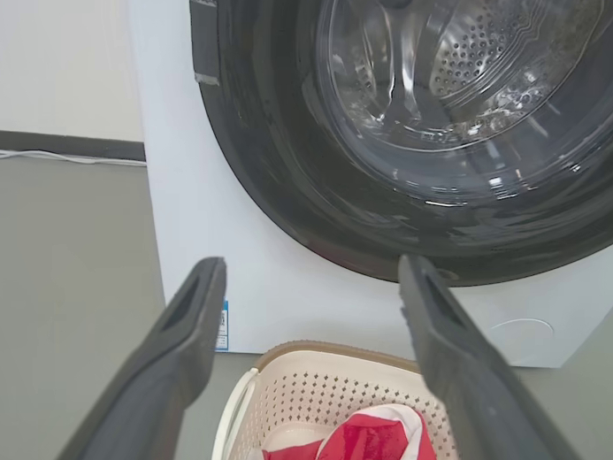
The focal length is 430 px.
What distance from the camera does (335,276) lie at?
53.3 cm

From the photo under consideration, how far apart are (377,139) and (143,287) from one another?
0.50 meters

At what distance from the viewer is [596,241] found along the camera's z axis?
45.3 cm

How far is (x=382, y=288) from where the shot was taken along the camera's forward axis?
548 mm

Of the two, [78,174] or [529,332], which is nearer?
[529,332]

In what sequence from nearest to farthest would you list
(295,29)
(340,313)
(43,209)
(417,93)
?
(295,29)
(417,93)
(340,313)
(43,209)

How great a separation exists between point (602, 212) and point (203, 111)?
0.42 m

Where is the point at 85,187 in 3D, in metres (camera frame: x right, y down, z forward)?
(-0.489, -0.095, 0.967)

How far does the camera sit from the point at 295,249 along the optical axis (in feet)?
1.66

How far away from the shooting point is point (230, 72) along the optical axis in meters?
0.35

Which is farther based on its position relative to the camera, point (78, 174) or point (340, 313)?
point (78, 174)

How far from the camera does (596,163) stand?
16.89 inches

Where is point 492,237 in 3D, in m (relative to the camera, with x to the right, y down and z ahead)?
(0.203, 0.008, 0.463)

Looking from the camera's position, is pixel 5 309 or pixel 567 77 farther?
pixel 5 309

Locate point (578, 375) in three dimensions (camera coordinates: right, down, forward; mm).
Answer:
(448, 240, 681)

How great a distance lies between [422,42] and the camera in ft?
1.29

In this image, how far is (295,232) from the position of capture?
17.84 inches

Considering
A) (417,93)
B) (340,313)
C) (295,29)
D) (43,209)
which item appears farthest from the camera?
(43,209)

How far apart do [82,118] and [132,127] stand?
120 millimetres

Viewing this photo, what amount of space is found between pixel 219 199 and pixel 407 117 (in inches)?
8.38

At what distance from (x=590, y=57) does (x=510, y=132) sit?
9.7 centimetres

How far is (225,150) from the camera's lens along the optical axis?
403mm

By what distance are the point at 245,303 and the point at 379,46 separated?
348 mm
